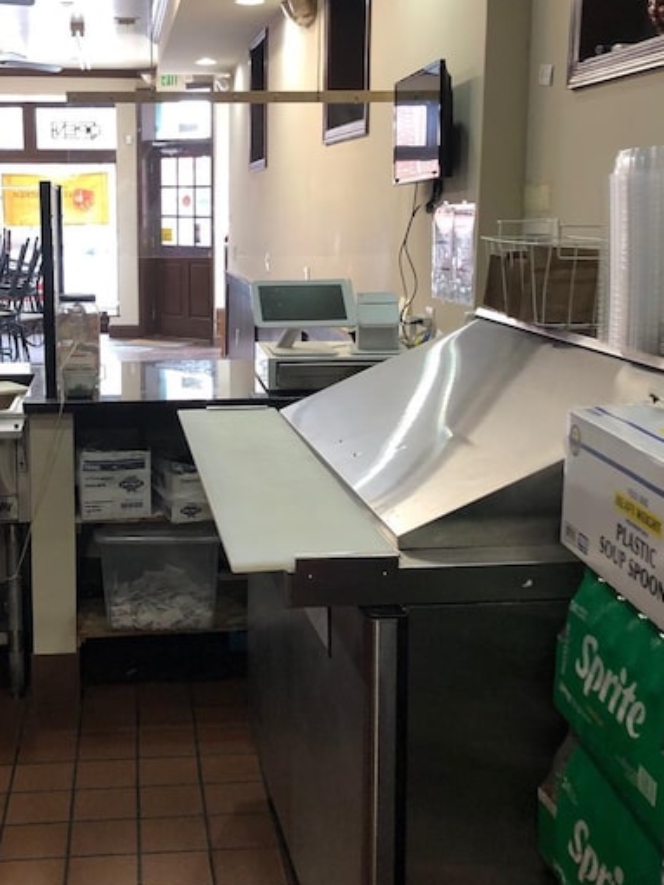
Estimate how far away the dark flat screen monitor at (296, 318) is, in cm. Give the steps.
Opposite edges: (253, 313), (354, 313)
Real size ~ 28.8 cm
Apparent size = 354 - 253 = 101 px
Focal length ~ 1080 px
Distance = focal length * real size / apparent size = 1080 * 28.8 / 101 = 308.0 cm
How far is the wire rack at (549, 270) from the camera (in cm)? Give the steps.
Opposite edges: (484, 277), (601, 277)
Real size ~ 23.8 cm
Apparent size = 601 - 484 = 117 px
Distance = focal length * real size / apparent size = 1080 * 23.8 / 117 = 219.7 cm
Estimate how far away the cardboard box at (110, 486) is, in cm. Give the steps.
Opposite edges: (77, 486), (152, 486)
Real size ~ 20.6 cm
Apparent size = 152 - 77 = 75 px
Distance = focal length * real size / apparent size = 1080 * 20.6 / 75 = 296.6 cm
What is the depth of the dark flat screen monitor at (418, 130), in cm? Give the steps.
Opposite edges: (434, 61), (434, 184)
Real size ~ 37.9 cm
Apparent size = 184 - 61 = 123 px
Distance = focal length * real size / apparent size = 1080 * 37.9 / 123 = 332.8 cm
